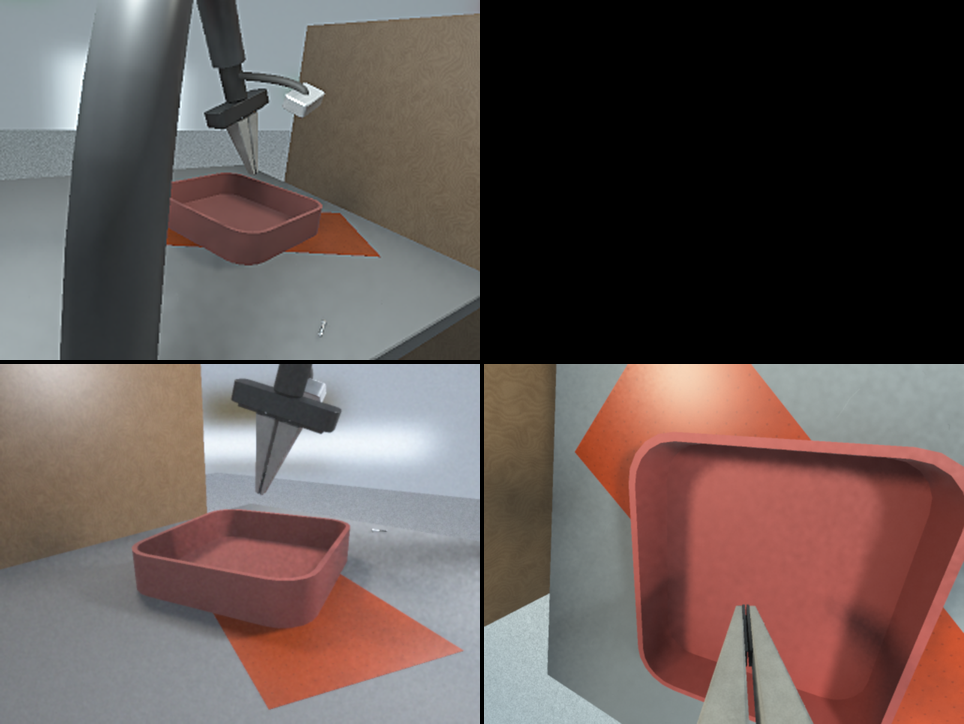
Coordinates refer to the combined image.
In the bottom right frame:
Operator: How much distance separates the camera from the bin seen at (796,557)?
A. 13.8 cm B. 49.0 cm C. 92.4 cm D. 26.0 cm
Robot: D
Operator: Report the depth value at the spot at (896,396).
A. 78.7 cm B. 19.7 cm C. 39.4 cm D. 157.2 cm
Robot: B
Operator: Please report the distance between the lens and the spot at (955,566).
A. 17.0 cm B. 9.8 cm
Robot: A
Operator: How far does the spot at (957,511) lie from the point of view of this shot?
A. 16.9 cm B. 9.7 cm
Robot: A
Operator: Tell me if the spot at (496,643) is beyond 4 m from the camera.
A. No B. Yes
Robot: A
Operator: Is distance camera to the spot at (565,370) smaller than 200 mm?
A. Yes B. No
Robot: B
